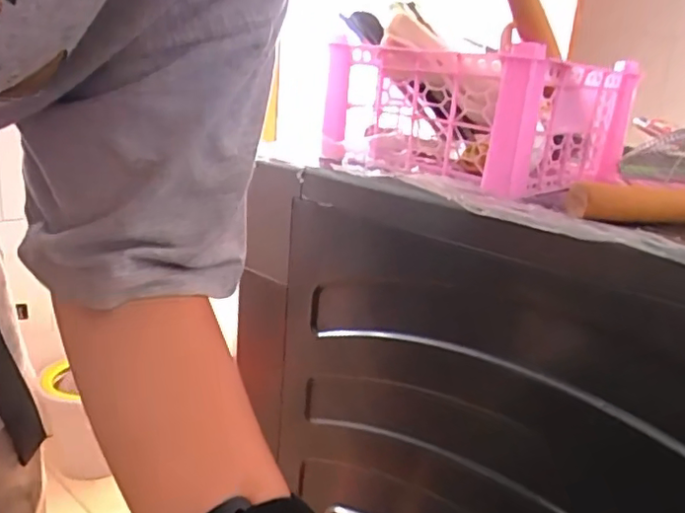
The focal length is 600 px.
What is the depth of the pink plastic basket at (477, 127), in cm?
54.8
